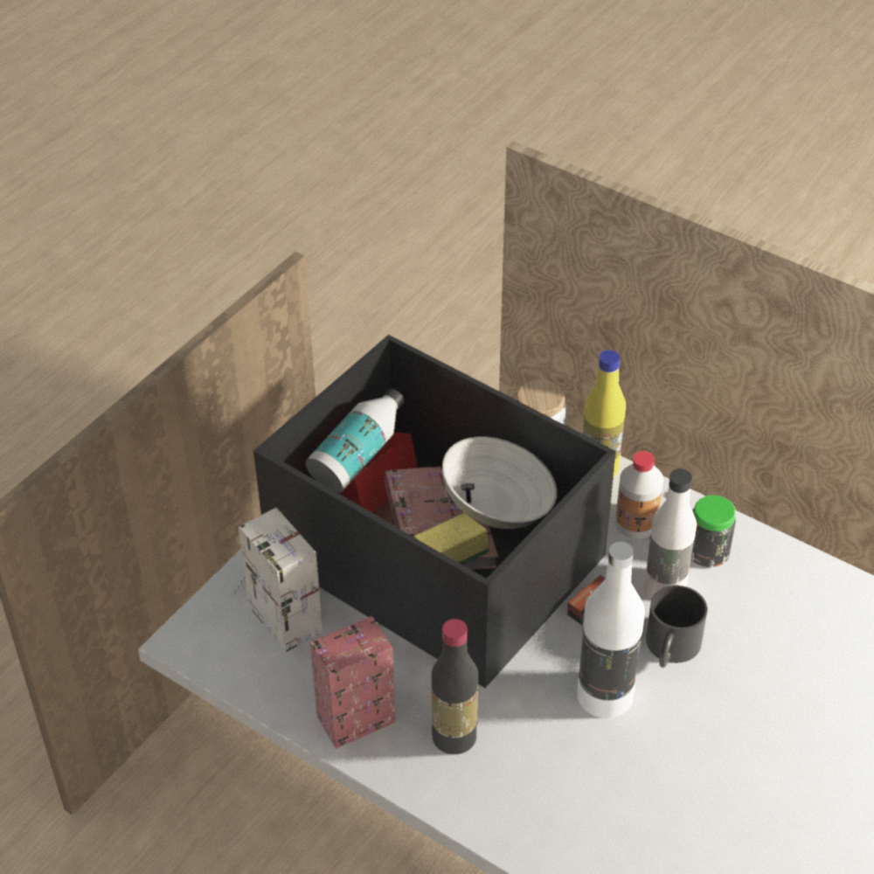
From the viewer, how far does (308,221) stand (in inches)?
160.28

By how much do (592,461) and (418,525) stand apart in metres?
0.259

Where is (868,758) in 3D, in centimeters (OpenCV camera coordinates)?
(57.0, 42.4, 220.7)

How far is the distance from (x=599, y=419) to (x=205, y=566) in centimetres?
83.9

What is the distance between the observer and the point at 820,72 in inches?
177.71

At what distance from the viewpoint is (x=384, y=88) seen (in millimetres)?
4471

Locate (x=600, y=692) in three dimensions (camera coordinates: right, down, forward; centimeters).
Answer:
(21.7, 33.9, 221.5)

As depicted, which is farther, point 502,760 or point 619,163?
point 619,163

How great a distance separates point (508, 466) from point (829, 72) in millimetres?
2539

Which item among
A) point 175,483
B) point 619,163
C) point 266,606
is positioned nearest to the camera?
point 266,606

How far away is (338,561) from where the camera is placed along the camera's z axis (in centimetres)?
233.5

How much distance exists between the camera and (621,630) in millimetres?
2120

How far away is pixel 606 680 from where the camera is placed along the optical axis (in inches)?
86.34

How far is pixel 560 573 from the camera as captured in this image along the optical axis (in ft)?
7.653

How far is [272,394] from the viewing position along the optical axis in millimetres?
2883

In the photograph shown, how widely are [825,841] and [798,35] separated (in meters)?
3.049

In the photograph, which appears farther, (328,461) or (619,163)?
(619,163)
